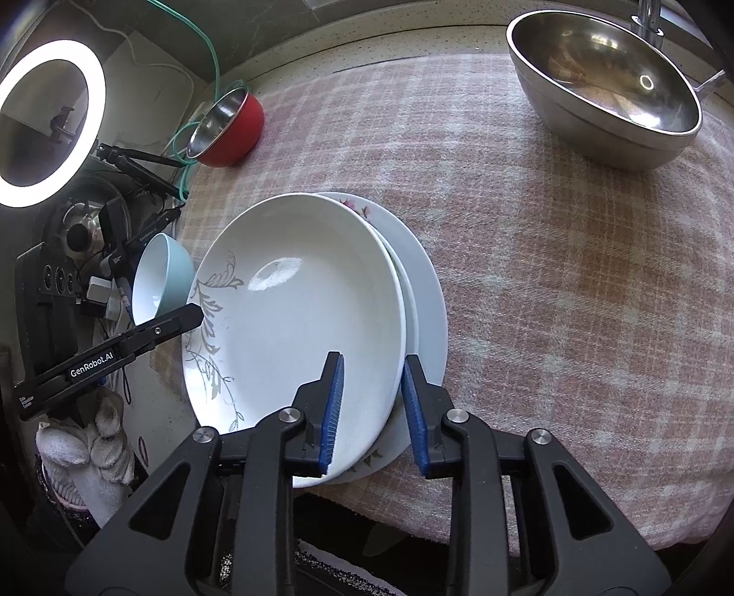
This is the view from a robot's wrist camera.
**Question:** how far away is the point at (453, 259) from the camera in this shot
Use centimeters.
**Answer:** 17.4 centimeters

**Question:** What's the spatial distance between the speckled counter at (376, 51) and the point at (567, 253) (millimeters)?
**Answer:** 383 millimeters

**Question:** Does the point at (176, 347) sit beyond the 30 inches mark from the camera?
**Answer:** no

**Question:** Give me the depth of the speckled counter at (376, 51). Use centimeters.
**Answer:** 30.6 centimeters

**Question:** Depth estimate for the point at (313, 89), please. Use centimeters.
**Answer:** 28.3 centimeters

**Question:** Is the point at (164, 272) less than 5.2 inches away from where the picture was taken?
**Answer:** no

